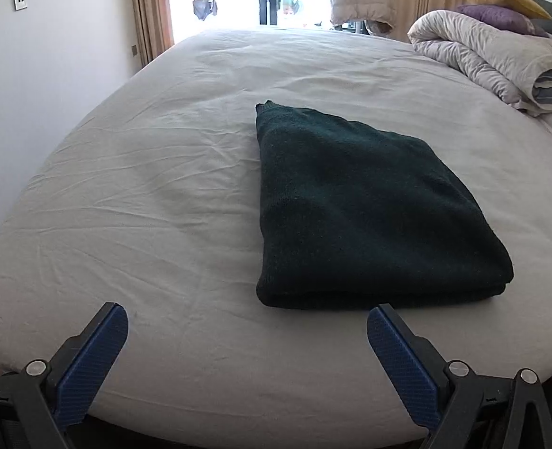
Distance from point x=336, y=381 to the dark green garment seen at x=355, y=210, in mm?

176

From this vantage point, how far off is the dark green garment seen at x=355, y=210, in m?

0.309

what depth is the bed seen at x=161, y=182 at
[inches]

13.6

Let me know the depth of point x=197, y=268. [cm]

26.9

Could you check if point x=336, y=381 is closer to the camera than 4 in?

No

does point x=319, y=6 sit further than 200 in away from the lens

No

